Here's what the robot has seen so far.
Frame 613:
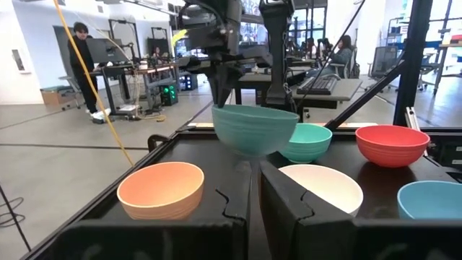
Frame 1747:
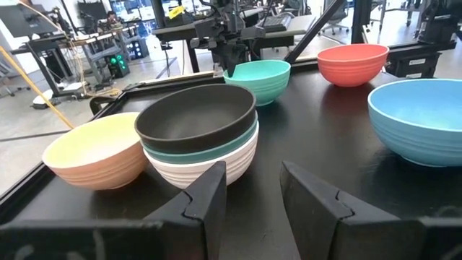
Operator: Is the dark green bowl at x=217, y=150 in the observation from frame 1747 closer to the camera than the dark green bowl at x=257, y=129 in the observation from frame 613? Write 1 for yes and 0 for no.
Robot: 1
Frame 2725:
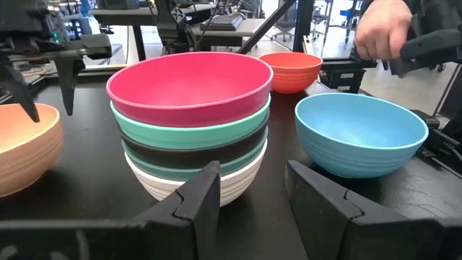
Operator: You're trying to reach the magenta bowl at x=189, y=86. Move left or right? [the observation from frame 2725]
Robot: left
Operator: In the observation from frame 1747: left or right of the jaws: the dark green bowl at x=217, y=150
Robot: left
